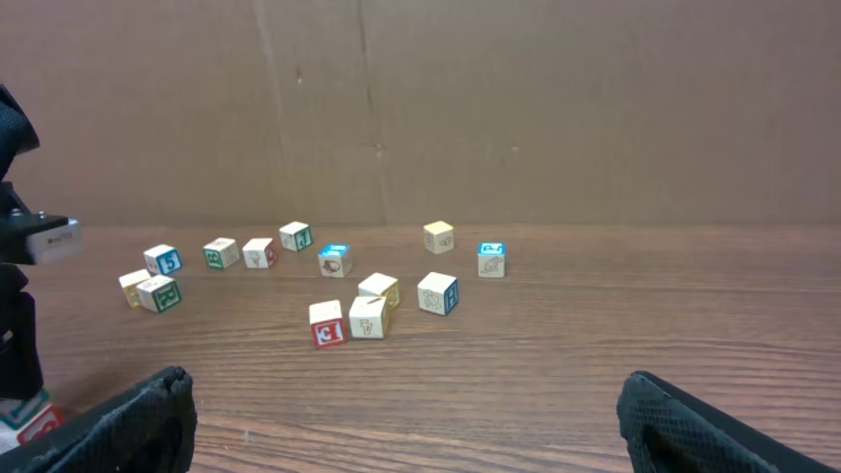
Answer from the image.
How far away from the fingertips is the white cube at 439,284? Tell me briefly.
It's 13 inches.

what is distance of the pale wooden cube at 369,317 to the camera
Tell me briefly.
It's roughly 16 inches from the lens.

Looking at the gripper, is the pale wooden cube at 369,317 off to its left or its right? Tell me briefly.
Left, as far as I can tell.

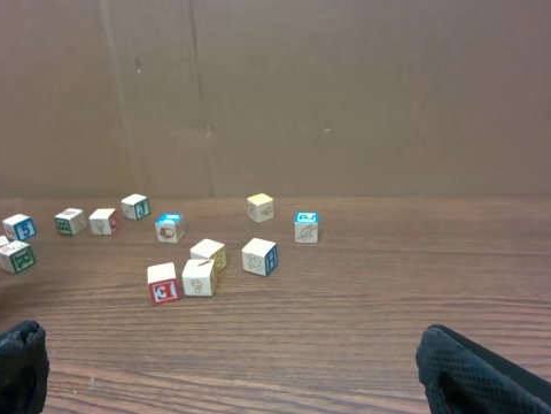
How far away from the fingertips is the pale wooden cube at 261,248? Tell me briefly.
It's 13 inches.

what is distance of the white cube at 200,276 to the camera
Tell me briefly.
It's roughly 16 inches from the lens.

Looking at the gripper, is the white cube at 200,276 off to its left or its right? Tell me briefly.
Left, as far as I can tell.

